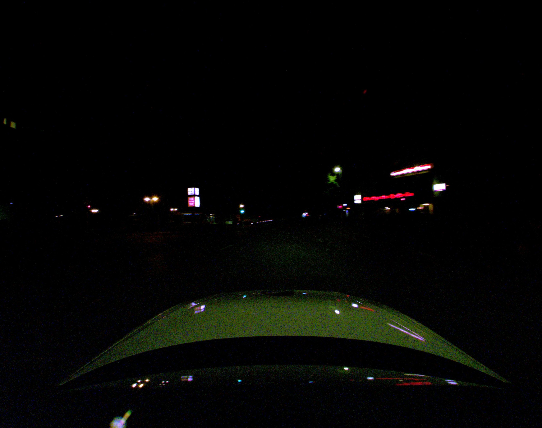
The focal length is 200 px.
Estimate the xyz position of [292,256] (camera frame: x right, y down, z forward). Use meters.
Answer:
(0.66, 1.61, 7.55)

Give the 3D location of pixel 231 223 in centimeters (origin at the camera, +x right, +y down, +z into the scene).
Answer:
(-893, 219, 4211)

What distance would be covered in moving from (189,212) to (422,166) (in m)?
44.0

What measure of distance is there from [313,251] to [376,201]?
2578cm

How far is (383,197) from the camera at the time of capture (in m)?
29.8

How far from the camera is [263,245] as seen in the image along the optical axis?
10.7m

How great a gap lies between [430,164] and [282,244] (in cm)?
2403

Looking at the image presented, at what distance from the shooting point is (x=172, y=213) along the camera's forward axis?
4559 cm

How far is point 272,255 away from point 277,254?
333mm

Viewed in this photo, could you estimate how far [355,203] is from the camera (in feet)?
130

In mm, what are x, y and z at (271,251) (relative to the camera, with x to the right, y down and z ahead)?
(-164, 1664, 8826)

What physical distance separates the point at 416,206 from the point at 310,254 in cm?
2741

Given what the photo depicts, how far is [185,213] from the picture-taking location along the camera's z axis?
46.5 metres

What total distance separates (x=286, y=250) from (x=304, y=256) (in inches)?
59.4

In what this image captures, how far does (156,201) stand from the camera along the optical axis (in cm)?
2364

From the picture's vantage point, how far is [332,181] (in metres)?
31.0

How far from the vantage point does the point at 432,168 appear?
80.4 feet

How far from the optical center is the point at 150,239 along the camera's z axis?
16.0 meters
